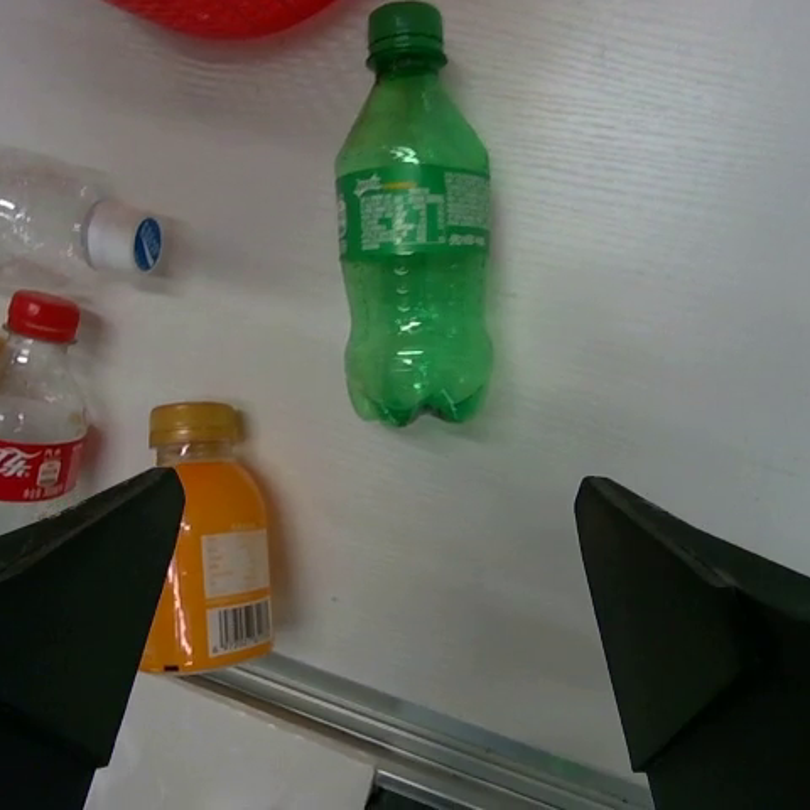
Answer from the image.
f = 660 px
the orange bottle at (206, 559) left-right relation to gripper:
Left.
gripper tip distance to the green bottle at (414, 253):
12.0 centimetres.
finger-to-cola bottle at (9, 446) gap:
23.8 centimetres.
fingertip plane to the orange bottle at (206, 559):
4.7 centimetres.
